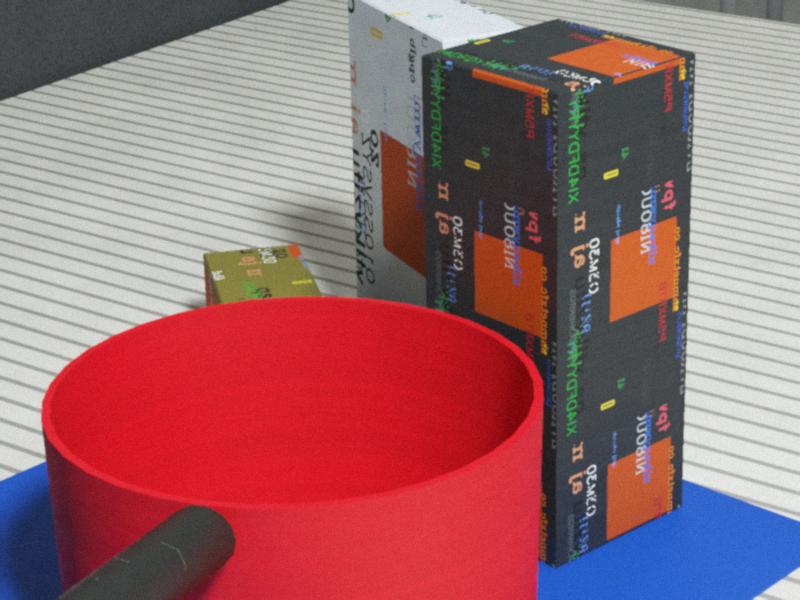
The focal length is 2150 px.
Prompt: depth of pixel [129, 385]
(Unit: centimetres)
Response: Approx. 78.5 centimeters

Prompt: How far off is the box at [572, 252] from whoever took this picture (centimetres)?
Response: Approx. 76.0 centimeters

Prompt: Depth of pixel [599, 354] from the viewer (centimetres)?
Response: Approx. 78.6 centimeters

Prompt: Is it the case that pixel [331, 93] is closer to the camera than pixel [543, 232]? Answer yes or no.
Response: No

